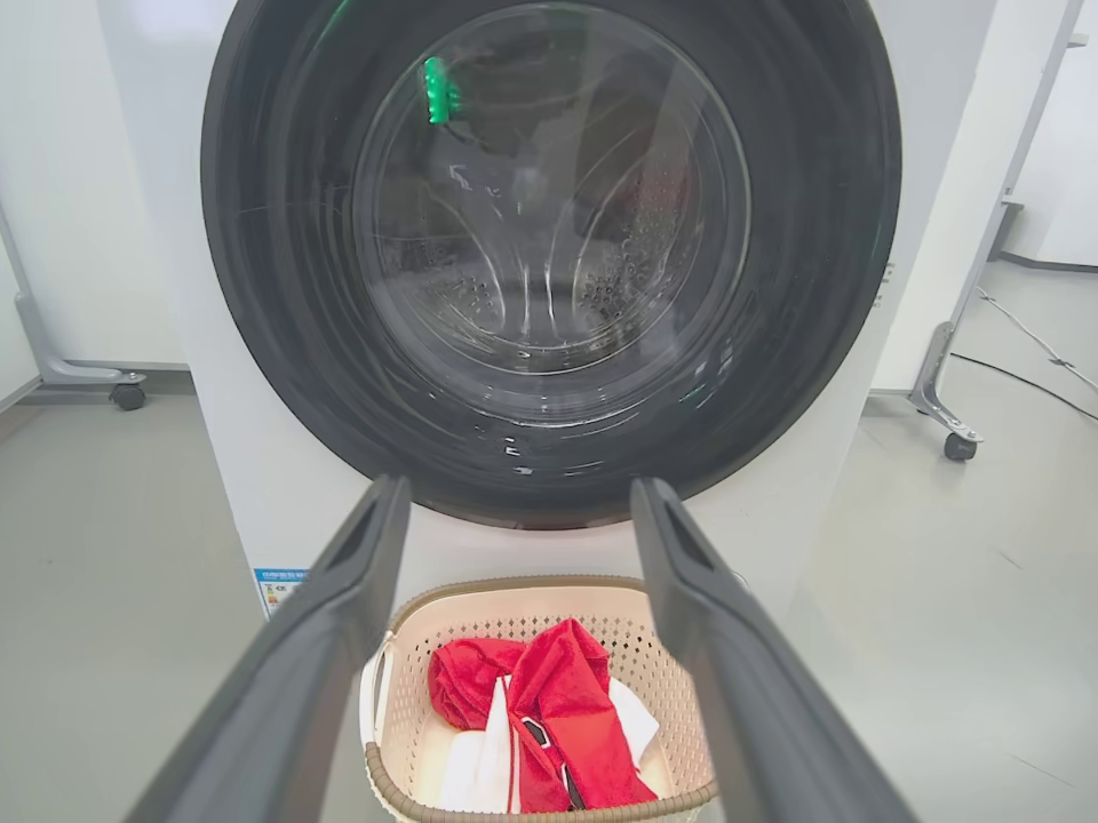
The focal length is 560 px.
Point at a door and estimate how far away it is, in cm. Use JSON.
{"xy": [279, 287], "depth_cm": 39.1}
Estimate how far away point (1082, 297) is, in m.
2.227
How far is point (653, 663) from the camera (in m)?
0.556
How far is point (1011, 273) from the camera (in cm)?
255.6
